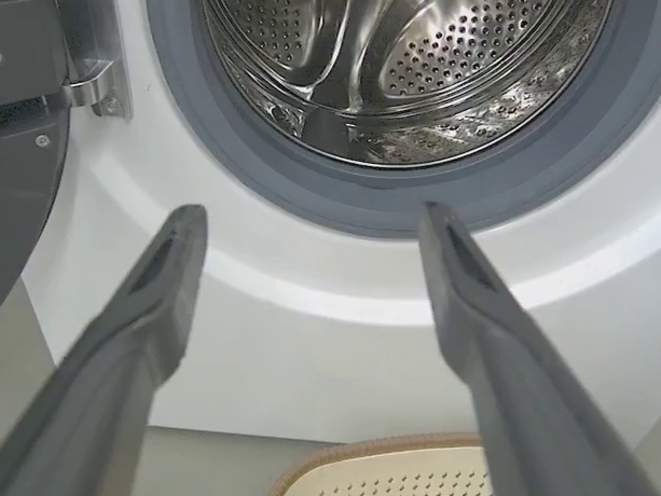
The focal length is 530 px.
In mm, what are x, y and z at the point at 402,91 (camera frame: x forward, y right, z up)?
(712, 97, 217)

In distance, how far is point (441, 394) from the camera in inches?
20.67

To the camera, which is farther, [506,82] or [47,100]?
[506,82]

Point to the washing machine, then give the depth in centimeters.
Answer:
(334, 330), 47.5 centimeters

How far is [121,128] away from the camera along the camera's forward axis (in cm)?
37.4

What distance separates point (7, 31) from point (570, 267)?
42.1cm

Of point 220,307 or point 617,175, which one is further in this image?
point 220,307

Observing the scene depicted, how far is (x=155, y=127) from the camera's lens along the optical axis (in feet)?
1.228

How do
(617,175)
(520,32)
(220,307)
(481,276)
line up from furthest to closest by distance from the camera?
(520,32), (220,307), (617,175), (481,276)

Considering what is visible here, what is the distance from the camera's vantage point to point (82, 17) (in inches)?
12.37

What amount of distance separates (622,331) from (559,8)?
0.427 metres

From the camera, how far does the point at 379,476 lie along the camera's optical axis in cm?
48.8

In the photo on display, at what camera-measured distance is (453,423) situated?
1.829 ft

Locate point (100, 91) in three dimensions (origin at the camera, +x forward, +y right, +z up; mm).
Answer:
(332, -151, 102)

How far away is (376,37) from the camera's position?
2.240 ft

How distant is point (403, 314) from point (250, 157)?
0.189 m

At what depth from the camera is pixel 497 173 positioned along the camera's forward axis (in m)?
0.420

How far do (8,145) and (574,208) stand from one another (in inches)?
15.18
